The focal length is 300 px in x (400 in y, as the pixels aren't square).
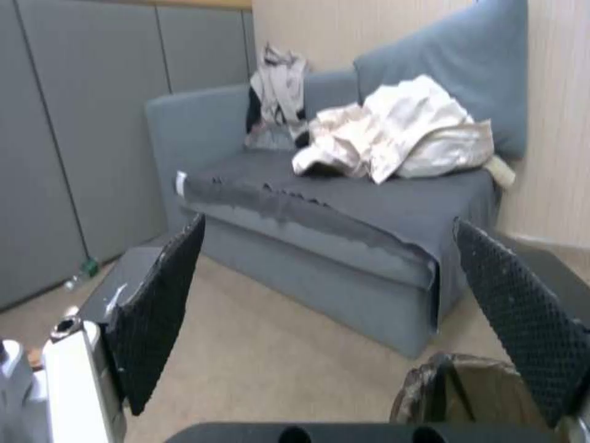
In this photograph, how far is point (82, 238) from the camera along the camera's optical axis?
1.44 metres

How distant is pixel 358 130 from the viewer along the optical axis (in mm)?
1070

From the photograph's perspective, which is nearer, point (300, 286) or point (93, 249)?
point (300, 286)

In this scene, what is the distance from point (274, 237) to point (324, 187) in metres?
0.20

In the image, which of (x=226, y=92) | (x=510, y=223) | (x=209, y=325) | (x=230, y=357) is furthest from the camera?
(x=226, y=92)

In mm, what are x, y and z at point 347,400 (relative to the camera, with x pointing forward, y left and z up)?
(713, -123, -307)

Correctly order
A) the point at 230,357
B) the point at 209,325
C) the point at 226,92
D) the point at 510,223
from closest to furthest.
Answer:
the point at 230,357 < the point at 209,325 < the point at 510,223 < the point at 226,92

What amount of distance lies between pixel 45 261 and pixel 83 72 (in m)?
0.66

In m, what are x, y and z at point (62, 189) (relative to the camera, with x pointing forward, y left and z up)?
(1.352, 1.046, 0.125)

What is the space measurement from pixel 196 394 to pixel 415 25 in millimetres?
1318

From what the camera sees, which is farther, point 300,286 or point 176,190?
point 176,190

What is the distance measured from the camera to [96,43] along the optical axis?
135.8cm

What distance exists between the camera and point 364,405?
0.70 meters

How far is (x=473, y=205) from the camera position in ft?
2.67

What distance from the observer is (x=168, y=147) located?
1.48 metres

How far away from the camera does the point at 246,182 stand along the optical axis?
3.642ft

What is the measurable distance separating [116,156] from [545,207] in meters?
1.85

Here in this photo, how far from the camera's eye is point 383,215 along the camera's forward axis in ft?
2.48

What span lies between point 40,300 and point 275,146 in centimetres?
118.5

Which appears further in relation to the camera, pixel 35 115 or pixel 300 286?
pixel 35 115

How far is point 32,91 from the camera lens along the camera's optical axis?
123.6 cm

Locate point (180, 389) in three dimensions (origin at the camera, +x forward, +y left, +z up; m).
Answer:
(0.801, 0.302, -0.322)

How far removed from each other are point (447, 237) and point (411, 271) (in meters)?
0.10
